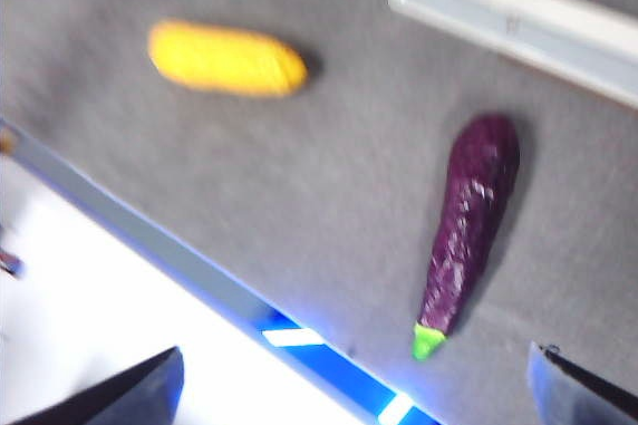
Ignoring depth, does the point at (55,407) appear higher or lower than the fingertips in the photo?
lower
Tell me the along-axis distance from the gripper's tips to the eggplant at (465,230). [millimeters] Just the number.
182
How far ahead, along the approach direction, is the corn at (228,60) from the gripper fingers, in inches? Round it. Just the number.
11
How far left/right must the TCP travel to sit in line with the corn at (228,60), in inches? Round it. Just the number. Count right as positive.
-4
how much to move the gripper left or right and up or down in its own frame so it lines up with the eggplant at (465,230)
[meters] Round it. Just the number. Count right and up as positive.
0.06, -0.02
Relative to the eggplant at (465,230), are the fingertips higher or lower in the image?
lower
